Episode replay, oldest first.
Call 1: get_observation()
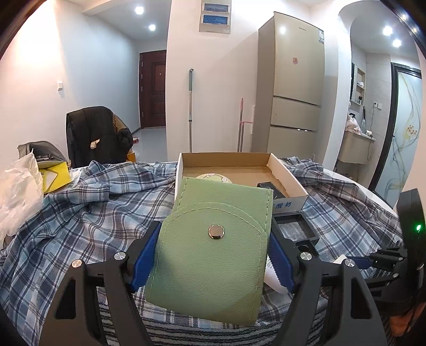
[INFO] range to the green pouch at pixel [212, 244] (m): 0.1
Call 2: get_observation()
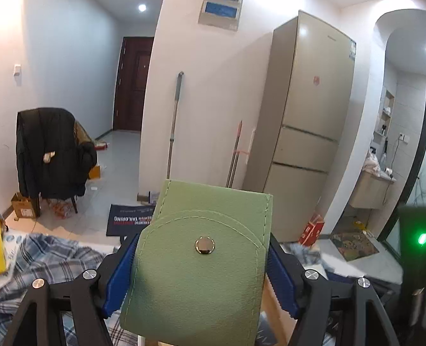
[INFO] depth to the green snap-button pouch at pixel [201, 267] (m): 0.1
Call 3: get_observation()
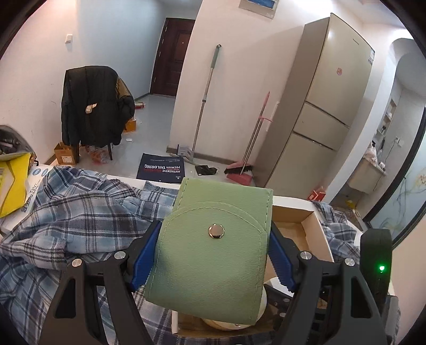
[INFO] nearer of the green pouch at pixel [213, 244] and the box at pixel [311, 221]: green pouch
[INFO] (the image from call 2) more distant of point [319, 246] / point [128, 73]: point [128, 73]
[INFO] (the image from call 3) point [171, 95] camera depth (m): 3.6
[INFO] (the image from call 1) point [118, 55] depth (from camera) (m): 2.1
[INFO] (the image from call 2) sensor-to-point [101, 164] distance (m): 2.3
